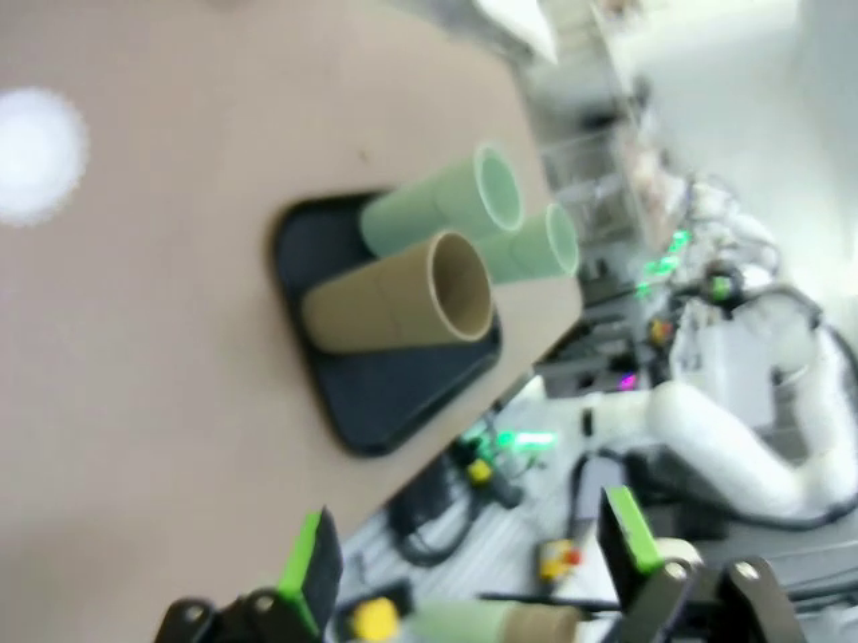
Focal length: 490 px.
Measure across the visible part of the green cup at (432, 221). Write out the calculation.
Real span ≈ 16.9 cm
Edge pixels: (373, 252), (515, 179)
Apparent span = sqrt((515 - 373)^2 + (252 - 179)^2) = 160 px
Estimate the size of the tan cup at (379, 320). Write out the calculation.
Real span ≈ 16.3 cm
Edge pixels: (318, 347), (487, 274)
Apparent span = sqrt((487 - 318)^2 + (347 - 274)^2) = 184 px
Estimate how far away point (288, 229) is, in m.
0.437
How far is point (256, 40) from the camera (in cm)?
41.7
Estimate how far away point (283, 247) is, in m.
0.427
